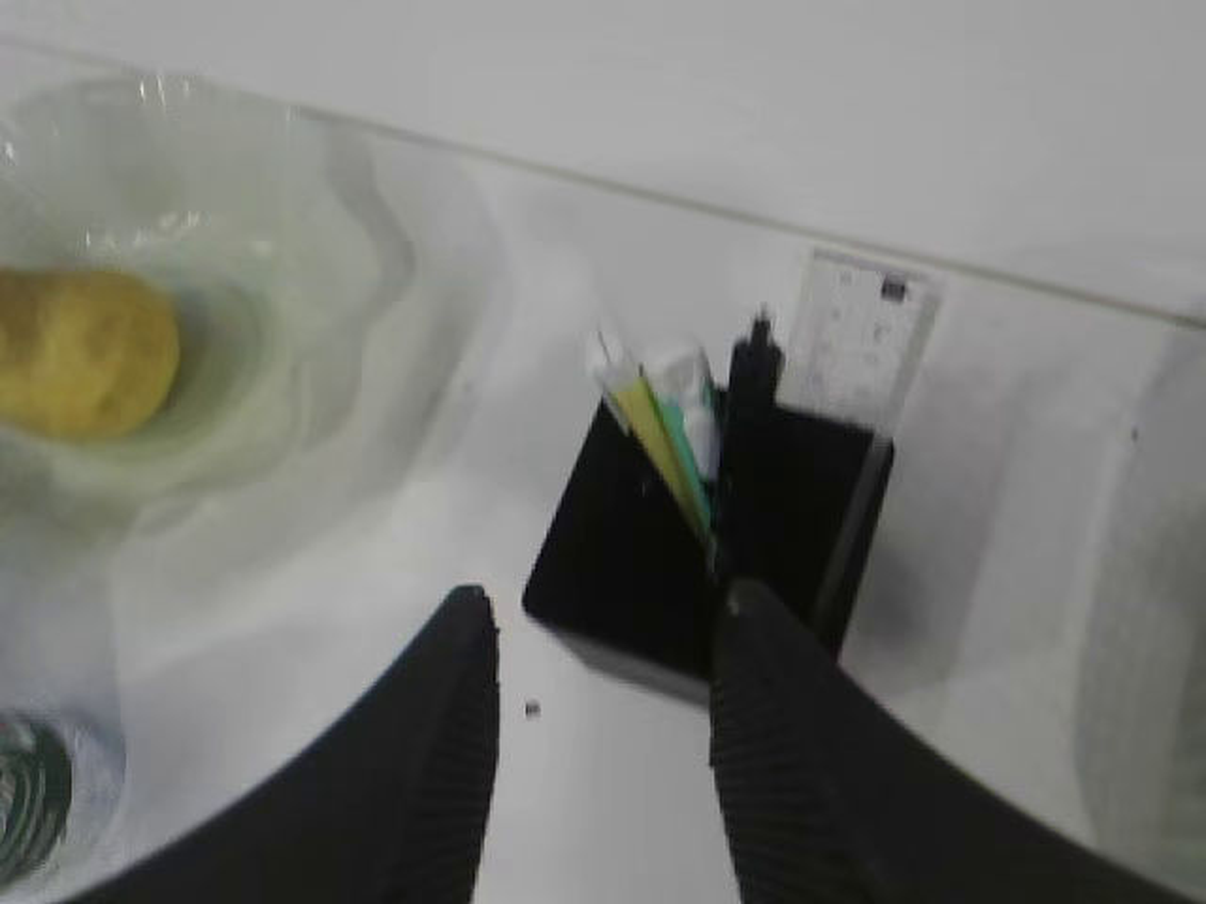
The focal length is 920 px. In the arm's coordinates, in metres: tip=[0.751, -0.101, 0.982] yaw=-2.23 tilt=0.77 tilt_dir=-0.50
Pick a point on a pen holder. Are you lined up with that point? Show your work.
Pen holder: at (626, 582)
Spot straight below the gripper: (656, 662)
Gap right in the image ~ -0.008 m
Gap up in the image ~ 0.019 m
Image right, in the arm's axes = (cos(yaw), sin(yaw)) = (cos(-2.23), sin(-2.23)) = (-0.612, -0.790)
Image up, in the arm's axes = (-sin(yaw), cos(yaw)) = (0.790, -0.612)
Move = gap right * image right + gap up * image up = -0.008 * (-0.612, -0.790) + 0.019 * (0.790, -0.612) = (0.020, -0.005) m
New position = tip + move = (0.751, -0.101) + (0.020, -0.005) = (0.771, -0.106) m
Distance to move = sqrt(0.020**2 + (-0.005)**2) = 0.021 m
Lined up (within 0.02 m)? 0.021 >= 0.02, so no
